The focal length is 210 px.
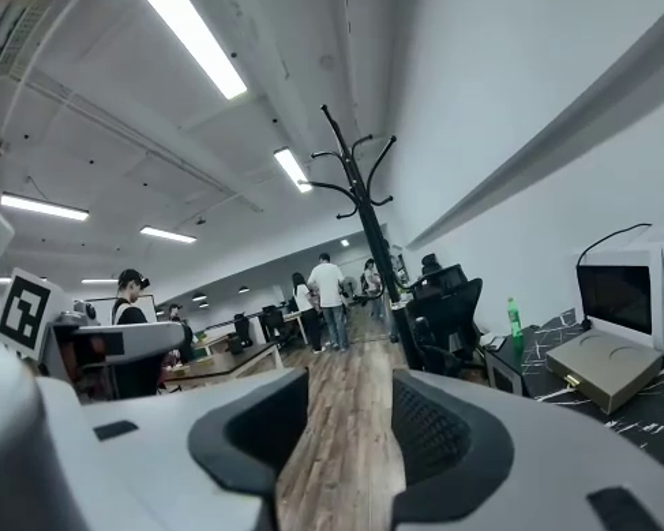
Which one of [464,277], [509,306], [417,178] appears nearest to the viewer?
[509,306]

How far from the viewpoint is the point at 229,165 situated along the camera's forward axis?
9.714 ft

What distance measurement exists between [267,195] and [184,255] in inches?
105.53

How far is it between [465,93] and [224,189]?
375.7 centimetres

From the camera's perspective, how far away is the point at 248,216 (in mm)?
4564

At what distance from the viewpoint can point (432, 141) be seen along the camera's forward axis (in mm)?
1550

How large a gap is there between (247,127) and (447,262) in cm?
317.0

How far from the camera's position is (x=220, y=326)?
185.63 inches

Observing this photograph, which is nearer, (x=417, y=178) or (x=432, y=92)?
(x=432, y=92)

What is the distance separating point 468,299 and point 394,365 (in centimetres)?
141.9

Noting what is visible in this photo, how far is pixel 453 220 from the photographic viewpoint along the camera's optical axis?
6.447ft

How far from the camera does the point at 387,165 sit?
126.50 inches

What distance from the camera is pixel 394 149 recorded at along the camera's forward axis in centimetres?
260.0

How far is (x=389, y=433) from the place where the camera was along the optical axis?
3.770 ft

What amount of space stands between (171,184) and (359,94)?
312.4 centimetres

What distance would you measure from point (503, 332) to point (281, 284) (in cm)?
444.0

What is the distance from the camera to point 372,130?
102.90 inches

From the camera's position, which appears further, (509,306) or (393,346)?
(393,346)

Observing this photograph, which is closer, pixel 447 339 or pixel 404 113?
pixel 447 339

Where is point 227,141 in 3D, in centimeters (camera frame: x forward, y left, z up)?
(246.5, 145.7, 168.8)

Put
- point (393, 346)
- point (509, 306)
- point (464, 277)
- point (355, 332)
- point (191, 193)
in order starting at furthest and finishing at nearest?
point (355, 332) > point (191, 193) > point (393, 346) > point (464, 277) > point (509, 306)

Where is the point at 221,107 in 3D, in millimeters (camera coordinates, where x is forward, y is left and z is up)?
(1905, 1289, 1793)

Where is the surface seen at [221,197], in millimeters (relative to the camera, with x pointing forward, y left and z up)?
(3760, 2178, 1336)
